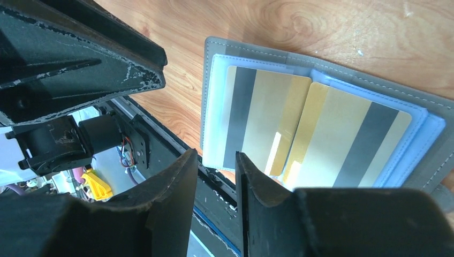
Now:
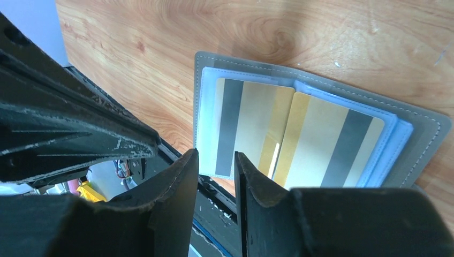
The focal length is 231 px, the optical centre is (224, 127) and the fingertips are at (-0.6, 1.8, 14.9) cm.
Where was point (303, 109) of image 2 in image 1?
[320, 101]
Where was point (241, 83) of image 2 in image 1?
[253, 72]
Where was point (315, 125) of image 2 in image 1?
[332, 118]
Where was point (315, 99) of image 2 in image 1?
[334, 90]
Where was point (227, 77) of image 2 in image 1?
[239, 65]
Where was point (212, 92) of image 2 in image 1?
[223, 81]
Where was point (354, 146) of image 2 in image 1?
[374, 143]
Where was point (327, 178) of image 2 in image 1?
[341, 176]
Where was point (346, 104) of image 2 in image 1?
[369, 96]
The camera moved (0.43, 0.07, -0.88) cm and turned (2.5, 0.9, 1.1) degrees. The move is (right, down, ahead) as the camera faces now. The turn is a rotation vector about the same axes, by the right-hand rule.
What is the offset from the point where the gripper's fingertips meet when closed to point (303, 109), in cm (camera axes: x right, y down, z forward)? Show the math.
Same point in image 1: (320, 101)
Lens distortion: small
Without the rotation = (320, 101) rotated by (-2.5, -0.9, -1.1) degrees = (315, 110)
Parallax in x = 315 - 303 = 12 px
Pixels from centre = 315 - 224 = 91 px
Depth = (focal length * move right - pixels from centre * move ahead) / parallax = (231 * 0.43 - 91 * (-0.88)) / 12 = (99.33 - (-80.08)) / 12 = 179.41 / 12 = 15.0 cm
Right of the camera = (x - centre x) * depth / focal length = (303 - 224) * 15.0 / 231 = 5.1 cm
Down from the camera = (y - centre y) * depth / focal length = (109 - 127) * 15.0 / 231 = -1.2 cm
From the fingertips = (right, down, depth) - fingertips = (5.1, -1.2, 15.0) - (-0.6, 1.8, 14.9) = (5.7, -3.0, 0.1) cm
Between the fingers? no
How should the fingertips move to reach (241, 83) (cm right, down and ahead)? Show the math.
Same point in image 1: (253, 72)
Lens distortion: small
Without the rotation = (253, 72) rotated by (-2.5, -0.9, -1.1) degrees = (248, 82)
Parallax in x = 248 - 241 = 7 px, too small to triangulate
Estimated depth ≈ 15.5 cm
Right of the camera = (x - centre x) * depth / focal length = (241 - 224) * 15.5 / 231 = 1.1 cm
Down from the camera = (y - centre y) * depth / focal length = (83 - 127) * 15.5 / 231 = -3.0 cm
From the fingertips = (right, down, depth) - fingertips = (1.1, -3.0, 15.5) - (-0.6, 1.8, 14.9) = (1.7, -4.8, 0.6) cm
Between the fingers? no
